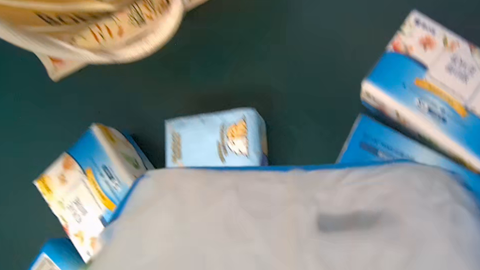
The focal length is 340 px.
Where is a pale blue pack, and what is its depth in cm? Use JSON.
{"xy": [221, 137], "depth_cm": 35.1}
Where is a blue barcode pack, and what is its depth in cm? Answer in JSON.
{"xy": [57, 268], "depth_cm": 34.7}
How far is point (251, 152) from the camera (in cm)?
34.6
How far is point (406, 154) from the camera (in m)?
0.311
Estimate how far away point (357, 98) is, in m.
0.393
